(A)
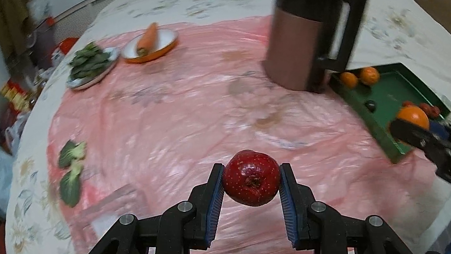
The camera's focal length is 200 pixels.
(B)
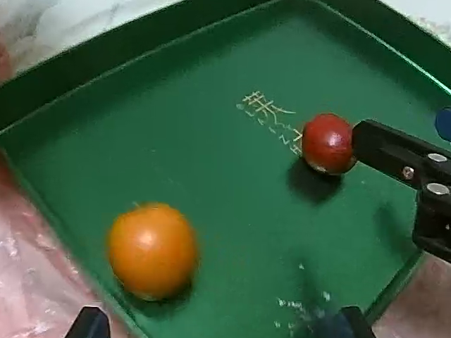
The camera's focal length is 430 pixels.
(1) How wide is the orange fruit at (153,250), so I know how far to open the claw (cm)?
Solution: 3.7 cm
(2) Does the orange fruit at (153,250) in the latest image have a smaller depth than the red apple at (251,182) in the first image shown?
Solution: Nope
